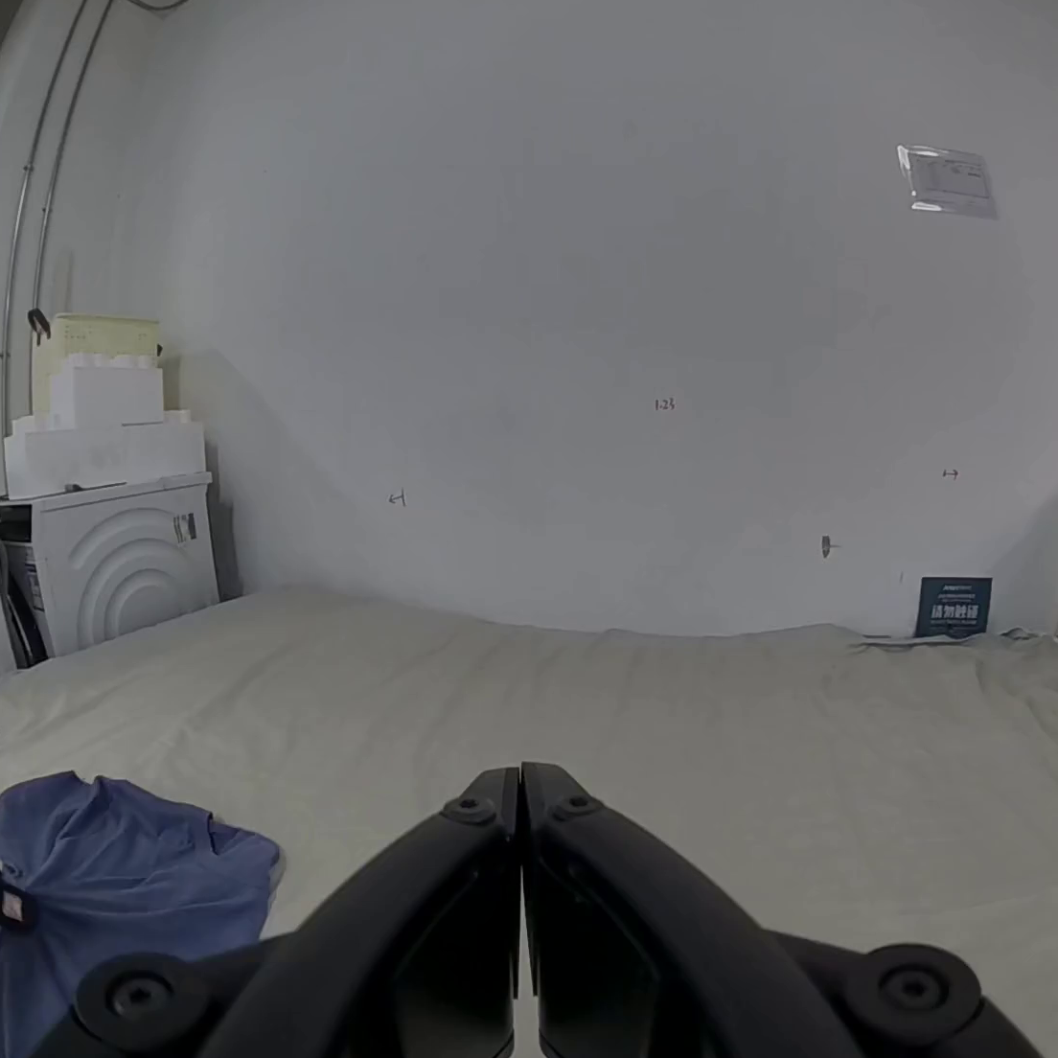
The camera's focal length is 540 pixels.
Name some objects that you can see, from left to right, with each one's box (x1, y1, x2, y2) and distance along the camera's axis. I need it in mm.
- white box: [4, 412, 205, 500]; 1300 mm
- white box: [46, 354, 165, 428]; 1032 mm

